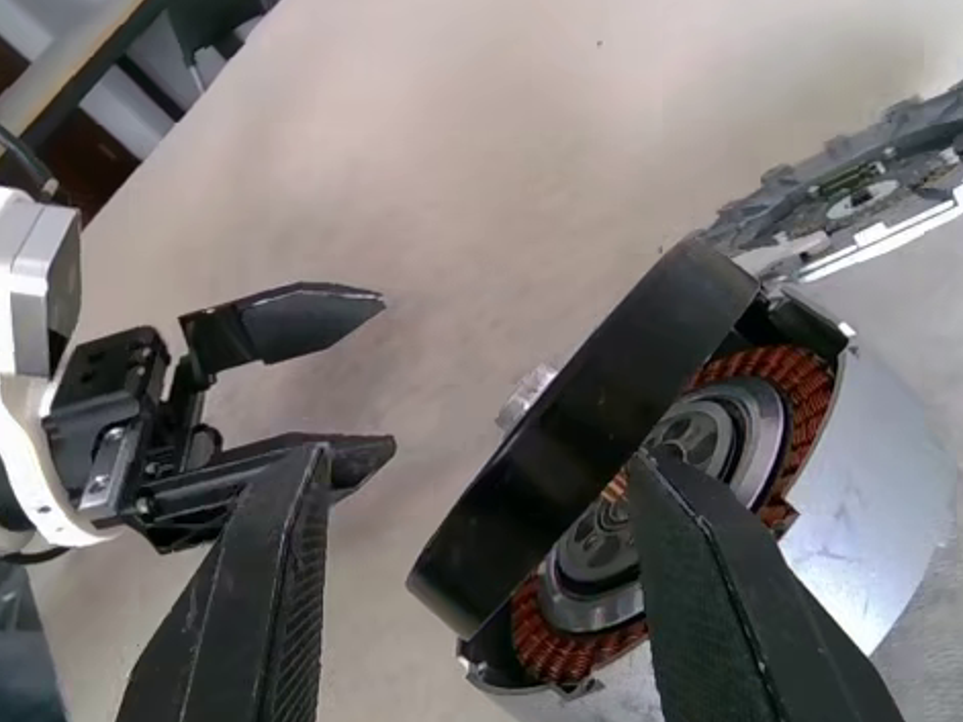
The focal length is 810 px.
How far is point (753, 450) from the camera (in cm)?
12.0
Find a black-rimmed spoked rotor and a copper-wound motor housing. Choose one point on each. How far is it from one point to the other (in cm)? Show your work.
Black-rimmed spoked rotor: at (595, 422), depth ~ 9.8 cm
Copper-wound motor housing: at (812, 475), depth ~ 11.4 cm
Gap across the image ~ 3.6 cm
Depth gap = 11.4 - 9.8 = 1.6 cm
Straight-line distance = sqrt(gap across the image**2 + depth gap**2) = sqrt(3.6**2 + 1.6**2) = 3.9 cm
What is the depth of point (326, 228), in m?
0.44
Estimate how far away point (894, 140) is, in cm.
16.9
